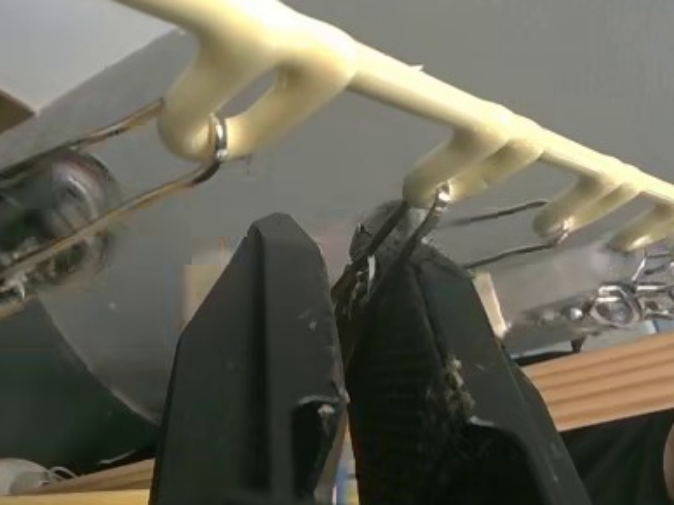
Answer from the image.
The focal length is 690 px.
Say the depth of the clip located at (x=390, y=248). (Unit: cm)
8.9 cm or so.

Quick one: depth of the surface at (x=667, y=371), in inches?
Its depth is about 16.6 in.

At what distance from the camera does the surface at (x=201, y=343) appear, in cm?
7.0 cm.

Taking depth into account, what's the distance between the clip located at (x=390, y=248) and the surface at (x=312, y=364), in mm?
Roughly 26 mm.

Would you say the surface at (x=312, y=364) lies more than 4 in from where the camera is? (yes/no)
no

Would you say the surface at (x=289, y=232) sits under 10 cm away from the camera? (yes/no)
yes

